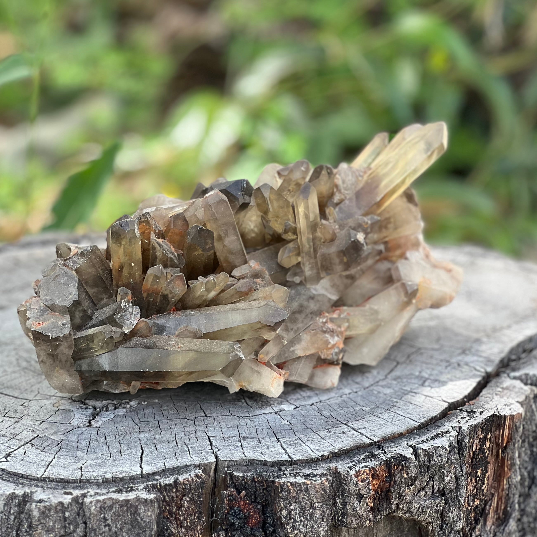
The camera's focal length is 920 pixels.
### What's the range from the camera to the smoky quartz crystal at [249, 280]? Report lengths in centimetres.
30.9 centimetres

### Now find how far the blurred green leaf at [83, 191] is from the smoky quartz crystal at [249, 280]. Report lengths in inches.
6.9 inches

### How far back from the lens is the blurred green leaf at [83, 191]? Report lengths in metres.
0.456 metres

